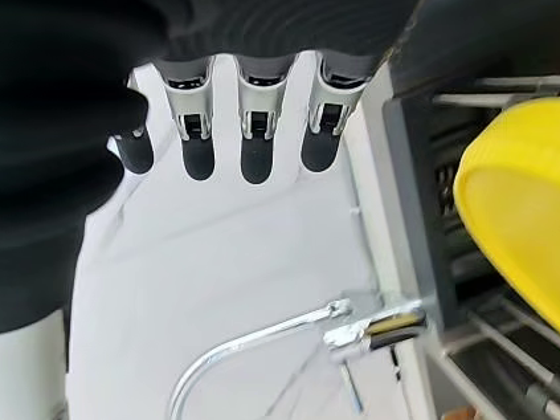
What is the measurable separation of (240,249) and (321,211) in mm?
112

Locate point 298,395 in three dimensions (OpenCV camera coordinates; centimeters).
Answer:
(2.9, 27.9, 60.8)

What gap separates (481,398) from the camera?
1.214ft

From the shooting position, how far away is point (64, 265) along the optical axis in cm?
5.6

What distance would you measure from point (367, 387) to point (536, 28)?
49.8 centimetres

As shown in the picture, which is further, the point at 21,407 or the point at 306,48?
the point at 306,48

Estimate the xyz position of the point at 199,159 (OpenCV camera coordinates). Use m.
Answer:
(-0.034, -0.021, 0.176)

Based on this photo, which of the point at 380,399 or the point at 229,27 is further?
the point at 380,399

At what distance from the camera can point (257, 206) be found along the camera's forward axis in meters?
0.510

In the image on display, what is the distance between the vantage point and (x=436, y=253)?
1.212ft

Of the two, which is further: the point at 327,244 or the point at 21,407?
the point at 327,244

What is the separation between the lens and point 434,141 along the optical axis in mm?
338

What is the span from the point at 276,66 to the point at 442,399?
1.635 ft

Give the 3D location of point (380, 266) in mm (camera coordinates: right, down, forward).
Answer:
(129, 76, 555)

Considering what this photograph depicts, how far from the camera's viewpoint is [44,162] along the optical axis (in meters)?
0.048

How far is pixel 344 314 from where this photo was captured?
17.67 inches

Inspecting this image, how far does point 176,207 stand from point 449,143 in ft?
0.968

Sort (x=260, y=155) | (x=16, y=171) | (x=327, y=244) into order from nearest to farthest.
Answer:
(x=16, y=171)
(x=260, y=155)
(x=327, y=244)

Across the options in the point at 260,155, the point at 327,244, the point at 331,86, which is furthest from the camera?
the point at 327,244

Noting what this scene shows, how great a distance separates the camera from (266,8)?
0.070 meters

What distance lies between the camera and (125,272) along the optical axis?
19.66 inches

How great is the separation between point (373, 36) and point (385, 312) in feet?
1.268

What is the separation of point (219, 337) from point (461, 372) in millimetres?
297
